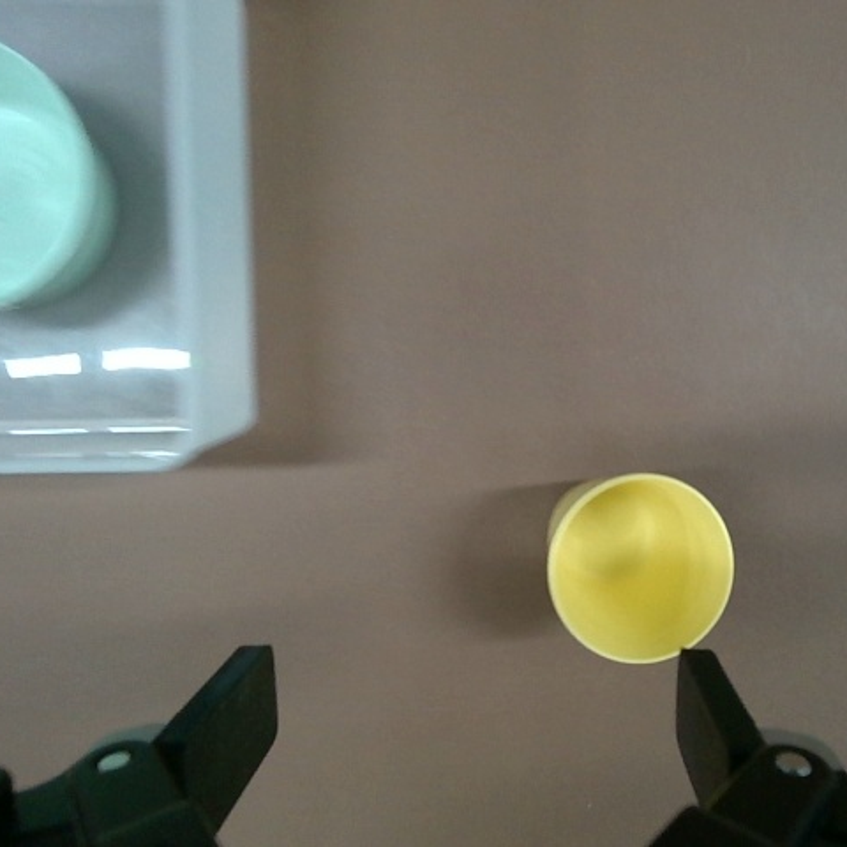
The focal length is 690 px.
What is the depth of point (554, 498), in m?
0.35
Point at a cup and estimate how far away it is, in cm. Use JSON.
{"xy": [641, 547], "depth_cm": 35.1}
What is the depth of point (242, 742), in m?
0.13
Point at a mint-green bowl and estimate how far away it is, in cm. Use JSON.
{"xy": [32, 207], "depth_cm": 32.9}
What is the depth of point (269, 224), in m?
0.34
